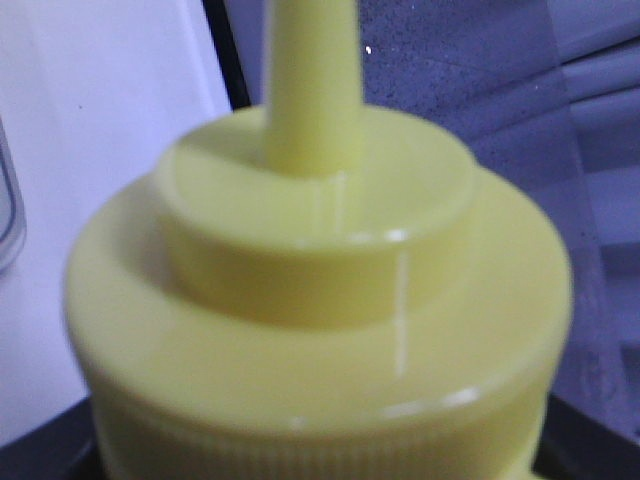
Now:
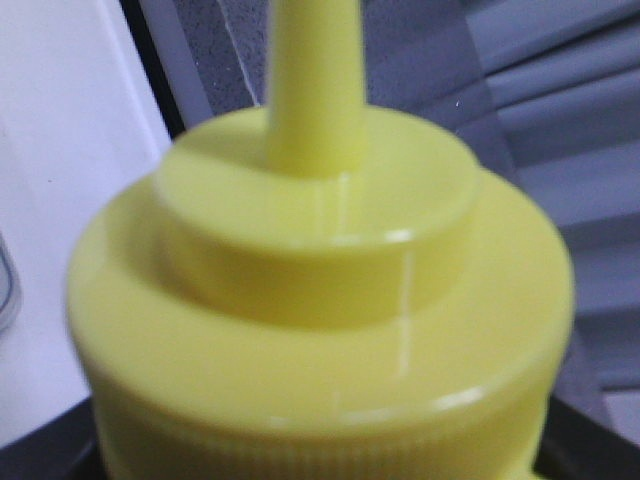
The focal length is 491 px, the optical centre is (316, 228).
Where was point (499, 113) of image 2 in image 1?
[571, 108]
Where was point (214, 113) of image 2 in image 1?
hidden
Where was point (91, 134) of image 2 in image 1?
[134, 58]
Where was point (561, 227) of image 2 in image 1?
[626, 244]
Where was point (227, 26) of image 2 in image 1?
out of view
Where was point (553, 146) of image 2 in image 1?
[625, 154]
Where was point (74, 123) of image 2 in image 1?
[115, 41]
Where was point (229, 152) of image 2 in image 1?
moved
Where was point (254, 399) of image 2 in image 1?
moved
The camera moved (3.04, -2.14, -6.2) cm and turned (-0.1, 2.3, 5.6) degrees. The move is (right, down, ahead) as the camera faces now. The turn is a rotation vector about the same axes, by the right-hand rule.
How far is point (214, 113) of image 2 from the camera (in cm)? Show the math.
Match in image 1: hidden, so can't triangulate
Depth by eye ~ 35.1 cm
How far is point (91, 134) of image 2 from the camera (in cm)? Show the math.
Match in image 1: (134, 58)
Lens distortion: small
Corrected for the turn = (134, 58) rotated by (0.1, -2.3, -5.6) degrees = (95, 74)
Parallax in y = 74 - 134 = -60 px
Pixels from centre = 74 - 228 = -154 px
Depth = (focal length * move down - pixels from centre * move ahead) / parallax = (491 * (-2.14) - (-154) * (-6.2)) / (-60) = (-1050.74 - 954.8) / (-60) = -2005.54 / (-60) = 33.4 cm
